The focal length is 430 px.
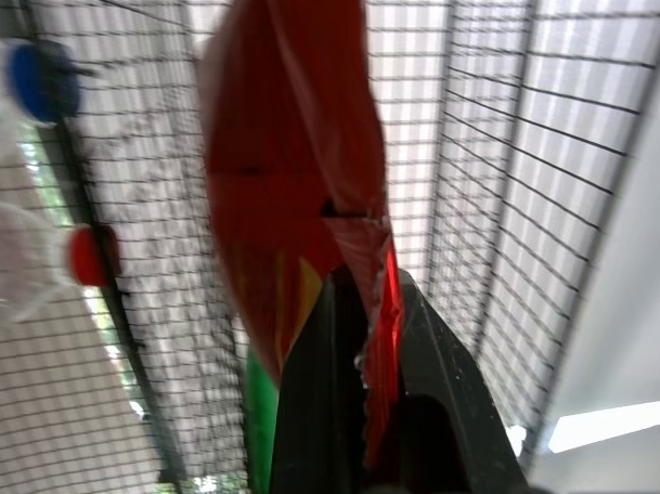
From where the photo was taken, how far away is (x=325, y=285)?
0.086 meters

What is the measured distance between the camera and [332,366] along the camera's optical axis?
0.227 feet

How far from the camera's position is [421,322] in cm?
7.7

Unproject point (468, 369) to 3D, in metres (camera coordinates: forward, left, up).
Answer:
(0.073, -0.024, -0.021)

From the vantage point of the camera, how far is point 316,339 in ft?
0.248

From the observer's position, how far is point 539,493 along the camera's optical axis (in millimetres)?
52

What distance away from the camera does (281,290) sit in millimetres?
133

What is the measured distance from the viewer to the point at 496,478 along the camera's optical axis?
0.195 ft

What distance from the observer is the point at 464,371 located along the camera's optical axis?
72mm

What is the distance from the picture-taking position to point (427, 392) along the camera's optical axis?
0.212ft
